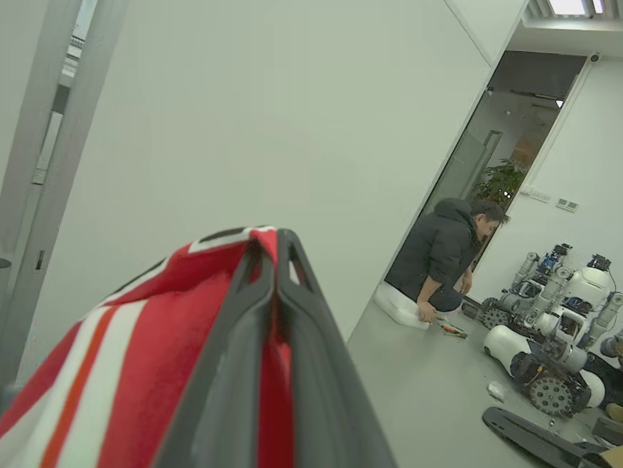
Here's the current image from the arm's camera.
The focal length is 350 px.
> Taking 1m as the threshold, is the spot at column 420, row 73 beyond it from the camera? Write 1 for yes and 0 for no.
0
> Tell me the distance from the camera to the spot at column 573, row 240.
approximately 3.419m
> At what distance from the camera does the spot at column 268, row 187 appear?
approximately 0.697m
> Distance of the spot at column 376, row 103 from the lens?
approximately 0.777m
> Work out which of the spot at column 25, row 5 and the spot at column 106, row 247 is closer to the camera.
the spot at column 25, row 5
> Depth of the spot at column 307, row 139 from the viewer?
approximately 0.716m
